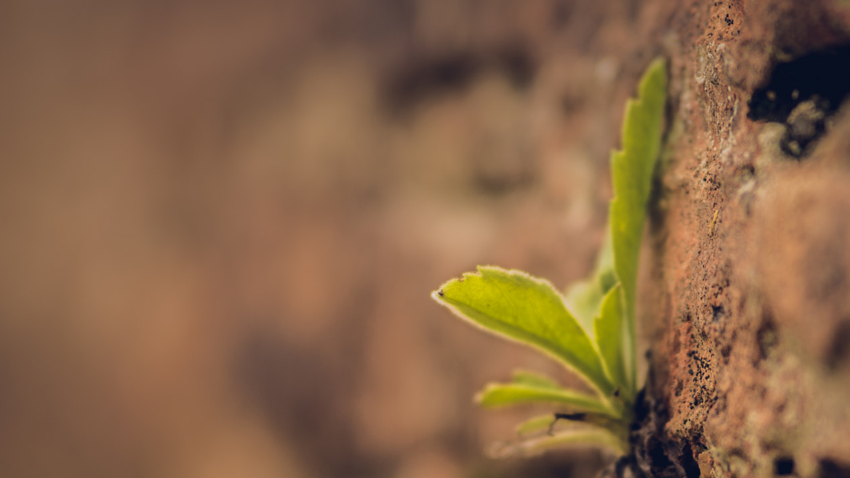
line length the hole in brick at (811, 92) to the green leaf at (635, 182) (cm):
2.8
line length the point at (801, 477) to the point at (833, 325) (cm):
2.3
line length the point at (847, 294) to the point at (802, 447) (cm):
2.4
